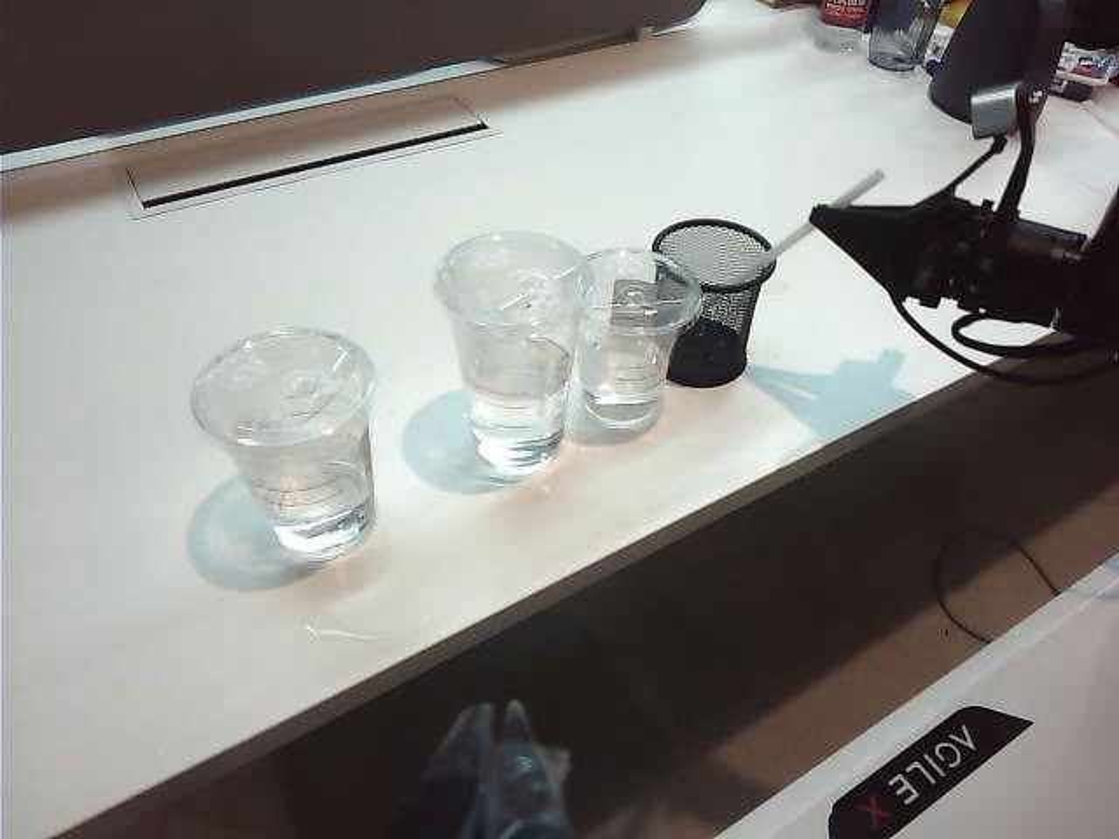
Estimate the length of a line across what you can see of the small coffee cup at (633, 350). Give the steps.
Physical size ≈ 12.9 cm
Opposite edges: (622, 426), (648, 250)
Size in the image = sqrt((648 - 622)^2 + (426 - 250)^2) = 178 px
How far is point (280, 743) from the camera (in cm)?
43.8
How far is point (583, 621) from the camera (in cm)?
129.4
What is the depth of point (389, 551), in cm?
51.2
